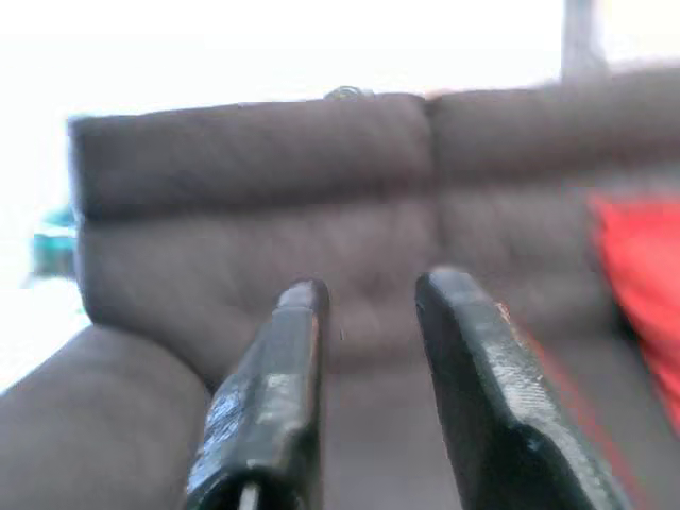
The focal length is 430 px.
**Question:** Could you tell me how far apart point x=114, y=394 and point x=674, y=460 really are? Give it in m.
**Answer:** Around 0.696 m

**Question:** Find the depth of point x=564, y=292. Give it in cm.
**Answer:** Around 82.6 cm

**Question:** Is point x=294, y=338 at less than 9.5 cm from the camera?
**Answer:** Yes

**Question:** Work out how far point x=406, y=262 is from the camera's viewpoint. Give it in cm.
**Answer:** Around 82.8 cm

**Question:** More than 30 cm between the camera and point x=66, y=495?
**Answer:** Yes

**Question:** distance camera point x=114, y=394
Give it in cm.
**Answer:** Around 56.9 cm

